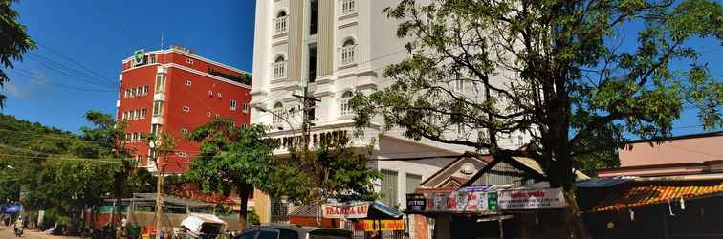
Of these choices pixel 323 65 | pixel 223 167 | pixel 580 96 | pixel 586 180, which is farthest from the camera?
pixel 323 65

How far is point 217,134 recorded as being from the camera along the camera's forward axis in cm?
2970

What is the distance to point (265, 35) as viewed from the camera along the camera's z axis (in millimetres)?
39719

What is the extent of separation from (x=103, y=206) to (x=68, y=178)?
8832 mm

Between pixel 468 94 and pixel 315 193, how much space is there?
19.3m

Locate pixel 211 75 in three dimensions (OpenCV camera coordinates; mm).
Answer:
(-16647, -4946, 65250)

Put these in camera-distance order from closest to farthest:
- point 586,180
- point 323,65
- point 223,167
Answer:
point 586,180 < point 223,167 < point 323,65

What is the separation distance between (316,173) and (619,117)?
44.0ft

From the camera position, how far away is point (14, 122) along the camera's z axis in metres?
58.5

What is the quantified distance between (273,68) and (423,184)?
53.5 feet

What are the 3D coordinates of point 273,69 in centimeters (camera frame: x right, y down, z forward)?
(-581, -334, 3897)

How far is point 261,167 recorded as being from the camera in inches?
1125

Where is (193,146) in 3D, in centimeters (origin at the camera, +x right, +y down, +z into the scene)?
(-1768, 287, 6181)

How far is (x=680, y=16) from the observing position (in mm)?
10992

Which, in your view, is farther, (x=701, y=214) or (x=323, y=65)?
(x=323, y=65)

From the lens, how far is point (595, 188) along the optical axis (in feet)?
46.9

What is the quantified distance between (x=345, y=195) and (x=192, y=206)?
17763 millimetres

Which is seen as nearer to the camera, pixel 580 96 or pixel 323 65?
pixel 580 96

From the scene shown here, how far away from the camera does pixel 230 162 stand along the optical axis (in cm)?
2802

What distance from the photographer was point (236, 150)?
94.6 ft

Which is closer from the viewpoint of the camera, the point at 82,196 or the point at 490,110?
the point at 490,110

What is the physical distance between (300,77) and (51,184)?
1878 cm

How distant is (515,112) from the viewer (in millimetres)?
14227
